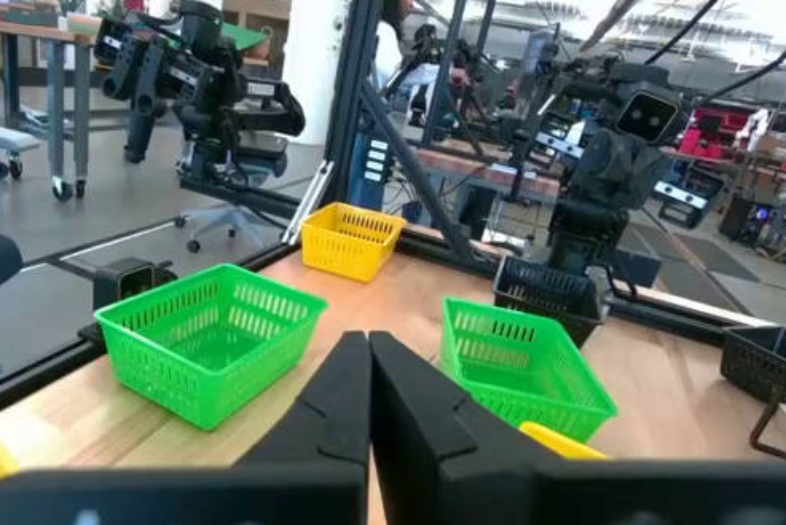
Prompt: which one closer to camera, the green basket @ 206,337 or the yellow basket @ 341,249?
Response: The green basket.

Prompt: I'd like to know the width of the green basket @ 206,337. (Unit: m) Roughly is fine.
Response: Approx. 0.18 meters.

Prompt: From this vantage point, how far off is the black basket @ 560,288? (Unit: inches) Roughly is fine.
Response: Approx. 26 inches.

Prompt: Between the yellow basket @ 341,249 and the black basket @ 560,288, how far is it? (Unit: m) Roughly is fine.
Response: Approx. 0.29 meters.

